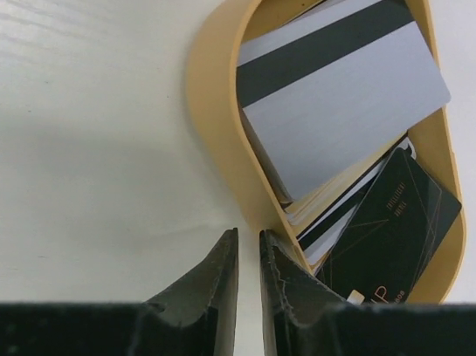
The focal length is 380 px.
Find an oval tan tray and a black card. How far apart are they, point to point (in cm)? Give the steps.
Oval tan tray: at (273, 2), depth ≈ 15.5 cm
Black card: at (407, 213), depth ≈ 18.2 cm
Offset in the image plane ≈ 11.1 cm
Depth offset = 18.2 - 15.5 = 2.7 cm
Total distance = sqrt(offset in the image plane^2 + depth offset^2) = sqrt(11.1^2 + 2.7^2) = 11.4 cm
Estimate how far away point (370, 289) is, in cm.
17.9
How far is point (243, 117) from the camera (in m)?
0.124
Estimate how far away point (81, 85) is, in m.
0.127
